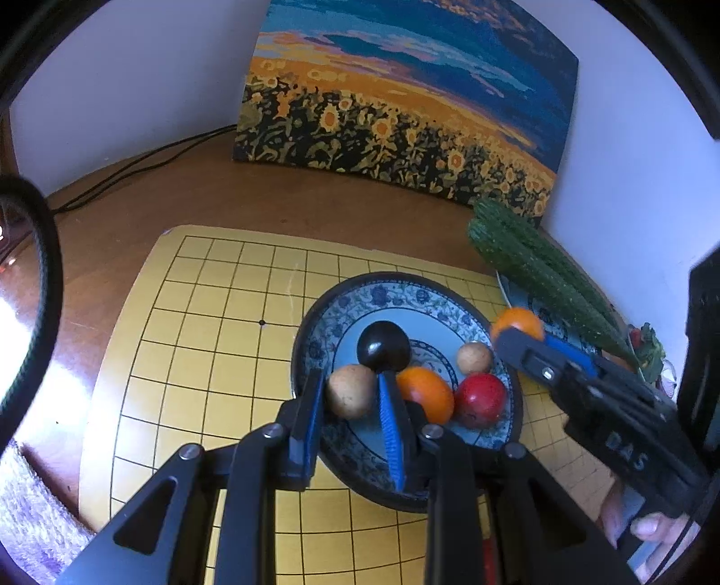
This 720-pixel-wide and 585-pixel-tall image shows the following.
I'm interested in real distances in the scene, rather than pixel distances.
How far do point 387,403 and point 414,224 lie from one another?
8.70 inches

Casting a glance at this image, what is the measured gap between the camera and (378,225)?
0.251 m

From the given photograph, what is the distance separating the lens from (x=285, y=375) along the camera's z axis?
5.42 inches

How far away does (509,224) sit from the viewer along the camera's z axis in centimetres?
23.3

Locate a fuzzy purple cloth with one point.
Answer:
[27,518]

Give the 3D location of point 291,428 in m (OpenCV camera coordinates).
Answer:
(-0.018, 0.038, 0.080)

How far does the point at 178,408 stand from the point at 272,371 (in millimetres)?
53

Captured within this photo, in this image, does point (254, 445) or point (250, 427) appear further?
point (250, 427)

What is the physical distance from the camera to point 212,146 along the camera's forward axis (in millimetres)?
278

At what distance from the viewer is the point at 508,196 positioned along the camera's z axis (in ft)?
1.145

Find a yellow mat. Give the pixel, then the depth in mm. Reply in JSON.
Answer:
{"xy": [203, 315], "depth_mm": 144}

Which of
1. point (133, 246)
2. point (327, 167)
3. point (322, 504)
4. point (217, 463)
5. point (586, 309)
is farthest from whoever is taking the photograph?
point (327, 167)

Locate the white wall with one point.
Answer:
(135, 90)

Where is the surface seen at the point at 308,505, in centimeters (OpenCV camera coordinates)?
(-1.8, 9.0, 10.1)

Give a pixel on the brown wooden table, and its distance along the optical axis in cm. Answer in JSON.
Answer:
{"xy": [270, 198], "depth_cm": 23.4}

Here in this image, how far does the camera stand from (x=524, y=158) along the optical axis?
12.34 inches

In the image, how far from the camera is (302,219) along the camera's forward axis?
0.742 ft

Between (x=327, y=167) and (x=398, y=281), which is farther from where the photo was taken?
(x=327, y=167)

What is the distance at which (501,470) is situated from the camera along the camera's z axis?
0.061 meters

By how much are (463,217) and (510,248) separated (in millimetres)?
148

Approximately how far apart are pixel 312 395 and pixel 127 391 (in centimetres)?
10.1

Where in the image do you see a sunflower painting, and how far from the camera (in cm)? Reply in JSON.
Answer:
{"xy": [405, 90], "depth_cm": 24.5}
